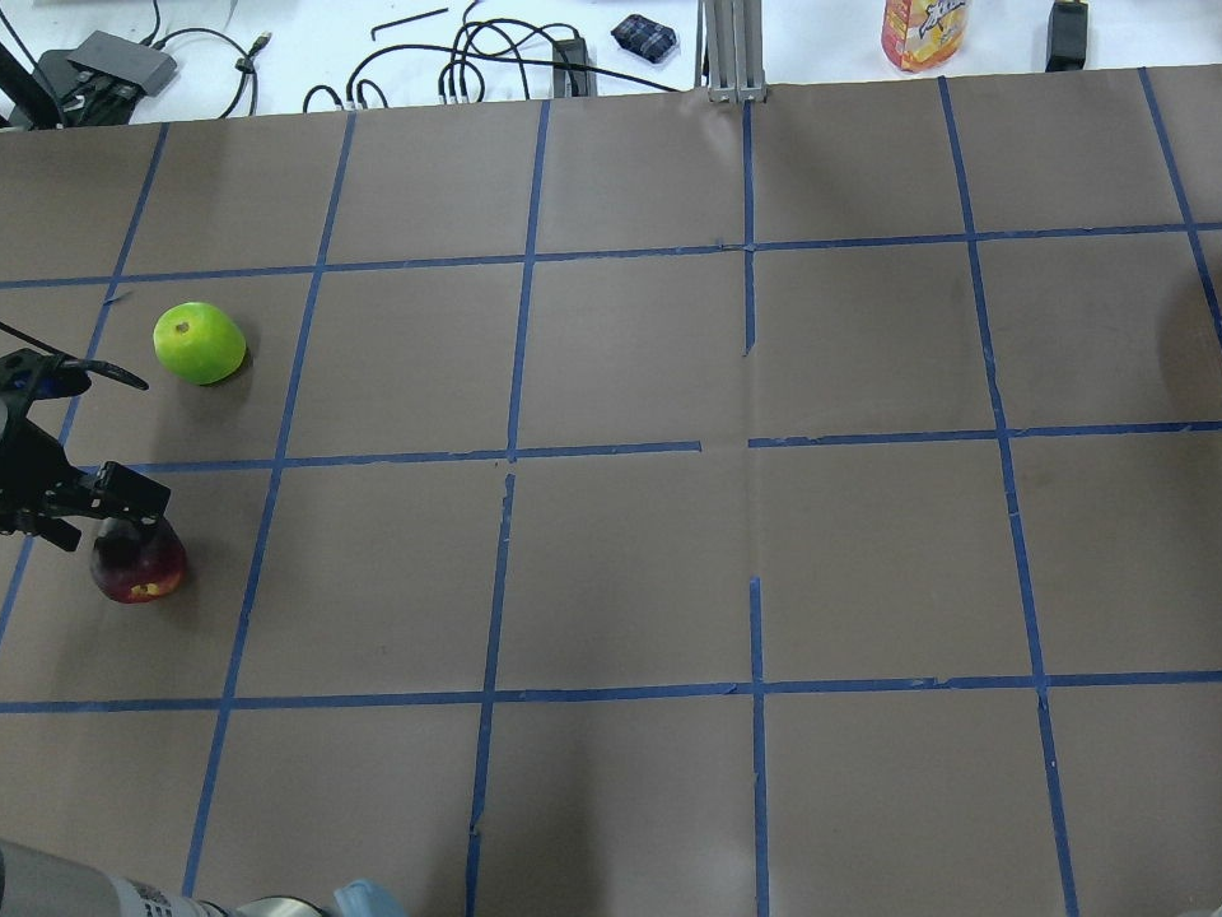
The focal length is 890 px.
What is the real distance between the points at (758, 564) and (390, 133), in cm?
71.0
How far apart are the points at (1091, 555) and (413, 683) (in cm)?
63.1
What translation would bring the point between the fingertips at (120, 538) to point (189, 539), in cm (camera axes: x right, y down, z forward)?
4.0, 0.5, 3.9
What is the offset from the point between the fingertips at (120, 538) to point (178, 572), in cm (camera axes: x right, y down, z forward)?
5.2, 3.2, 0.4
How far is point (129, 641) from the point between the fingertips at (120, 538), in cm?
9.8
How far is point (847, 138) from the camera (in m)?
1.037
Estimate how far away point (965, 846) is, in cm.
72.2
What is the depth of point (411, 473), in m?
0.896
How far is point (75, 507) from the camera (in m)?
0.748
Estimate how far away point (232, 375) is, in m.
0.946
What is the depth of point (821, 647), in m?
0.796
